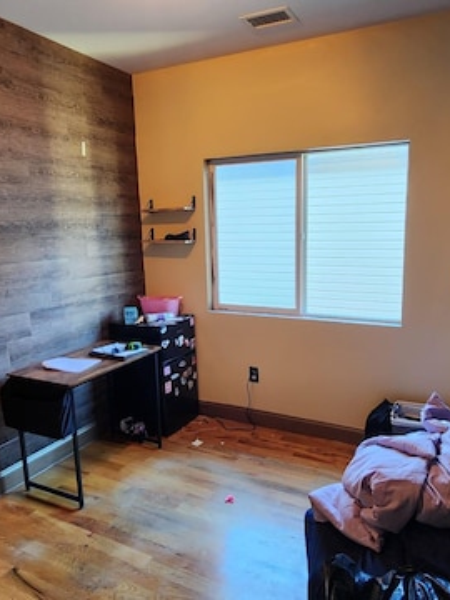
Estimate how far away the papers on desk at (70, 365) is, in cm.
249.6
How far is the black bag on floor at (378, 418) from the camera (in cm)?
254.3
